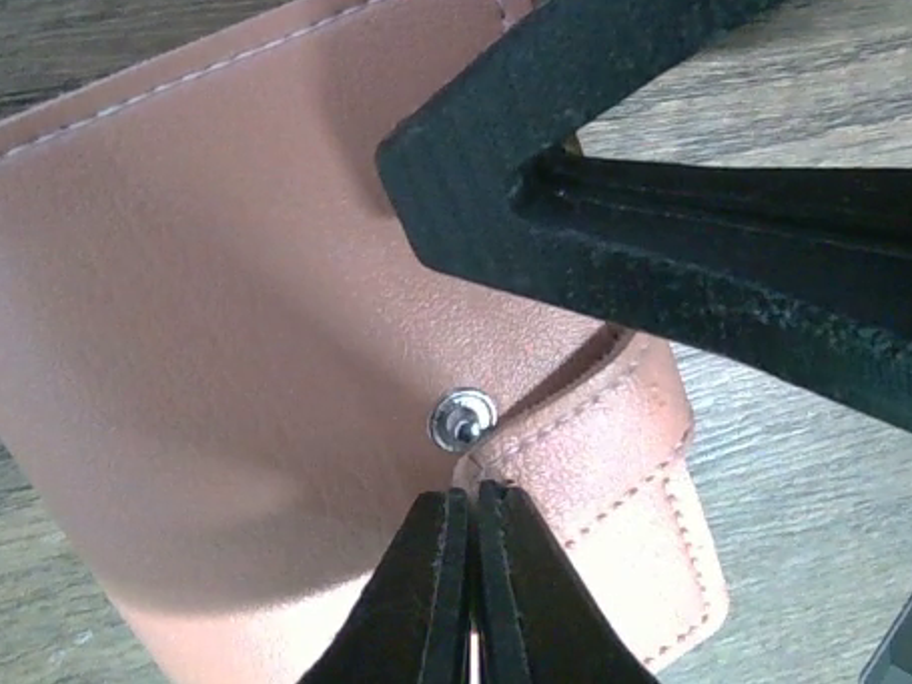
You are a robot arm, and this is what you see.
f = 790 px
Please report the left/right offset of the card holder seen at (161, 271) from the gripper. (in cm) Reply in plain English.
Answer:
Measured left/right from the fingertips, the card holder sits 3.3cm to the left.
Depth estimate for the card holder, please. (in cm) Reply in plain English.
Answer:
The camera is separated from the card holder by 8.3cm.
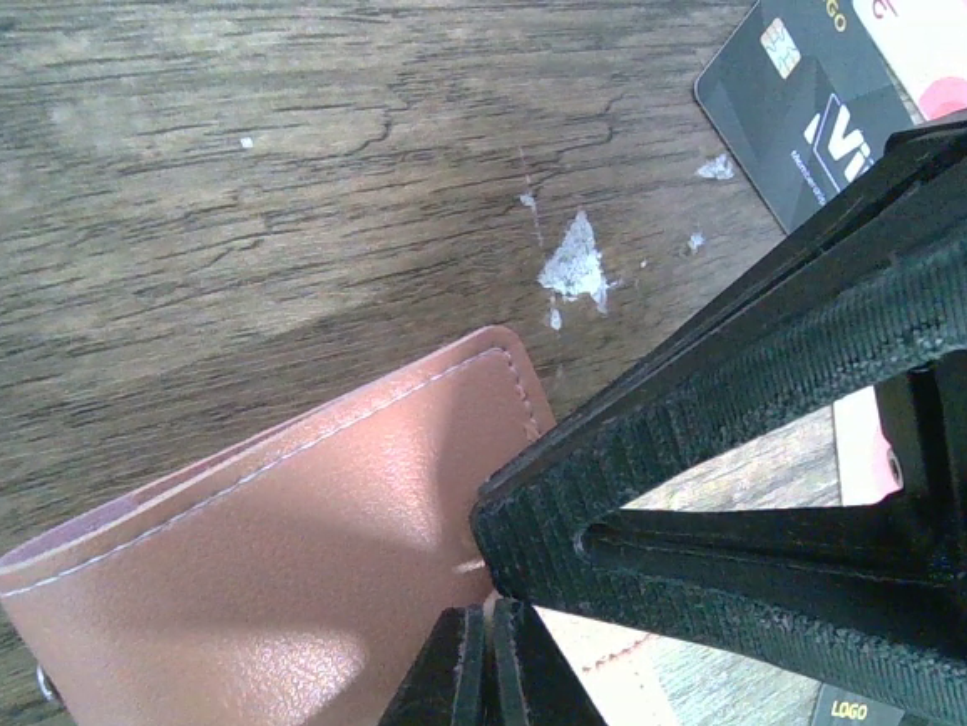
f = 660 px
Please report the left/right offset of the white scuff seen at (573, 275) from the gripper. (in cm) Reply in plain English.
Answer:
Measured left/right from the fingertips, the white scuff seen at (573, 275) sits 1.6cm to the right.
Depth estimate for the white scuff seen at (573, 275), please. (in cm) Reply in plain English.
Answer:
The camera is separated from the white scuff seen at (573, 275) by 12.3cm.
